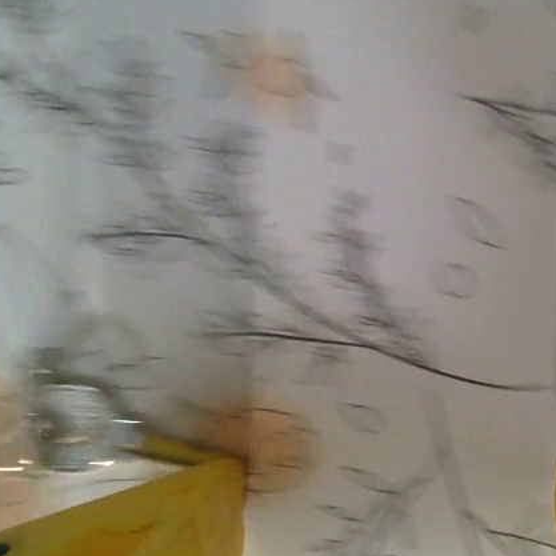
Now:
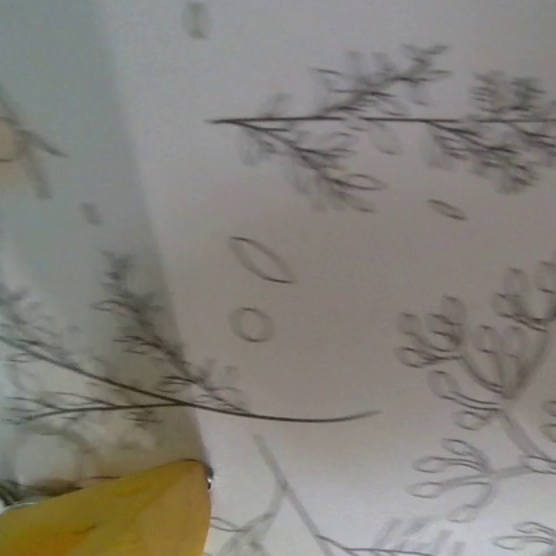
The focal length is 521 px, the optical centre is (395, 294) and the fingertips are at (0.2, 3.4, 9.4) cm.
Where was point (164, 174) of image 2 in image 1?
[415, 132]
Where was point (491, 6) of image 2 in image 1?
out of view
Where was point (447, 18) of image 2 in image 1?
out of view
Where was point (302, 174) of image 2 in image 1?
[529, 155]
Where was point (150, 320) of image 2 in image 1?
[369, 260]
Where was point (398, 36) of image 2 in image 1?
out of view
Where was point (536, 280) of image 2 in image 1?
out of view
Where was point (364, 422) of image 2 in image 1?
[533, 395]
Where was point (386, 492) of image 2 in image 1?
[536, 473]
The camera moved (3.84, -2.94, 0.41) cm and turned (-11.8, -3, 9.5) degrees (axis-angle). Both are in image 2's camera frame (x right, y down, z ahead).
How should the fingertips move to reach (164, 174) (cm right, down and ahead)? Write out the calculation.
Match in image 1: (415, 132)
Lens distortion: small
Without the rotation = (415, 132) rotated by (11.8, 3, -9.5) degrees = (406, 1)
Parallax in x = 406 - 164 = 242 px
Pixels from centre = 406 - 395 = 11 px
Depth = (focal length * move right - pixels from centre * move ahead) / parallax = (521 * 3.84 - 11 * 0.41) / 242 = (2000.64 - 4.51) / 242 = 1996.13 / 242 = 8.2 cm
Right of the camera = (x - centre x) * depth / focal length = (164 - 395) * 8.2 / 521 = -3.6 cm
Down from the camera = (y - centre y) * depth / focal length = (174 - 294) * 8.2 / 521 = -1.9 cm
Offset = (right, down, depth) - fingertips = (-3.6, -1.9, 8.2) - (0.2, 3.4, 9.4) = (-3.8, -5.3, -1.2) cm
Between the fingers? no
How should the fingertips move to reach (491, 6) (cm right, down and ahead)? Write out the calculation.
Match in image 1: out of view, so can't triangulate
Estimated depth ~ 7.8 cm
Right of the camera = (x - centre x) * depth / focal length = (491 - 395) * 7.8 / 521 = 1.4 cm
Down from the camera = (y - centre y) * depth / focal length = (6 - 294) * 7.8 / 521 = -4.3 cm
Offset = (right, down, depth) - fingertips = (1.4, -4.3, 7.8) - (0.2, 3.4, 9.4) = (1.2, -7.7, -1.6) cm
Between the fingers? no
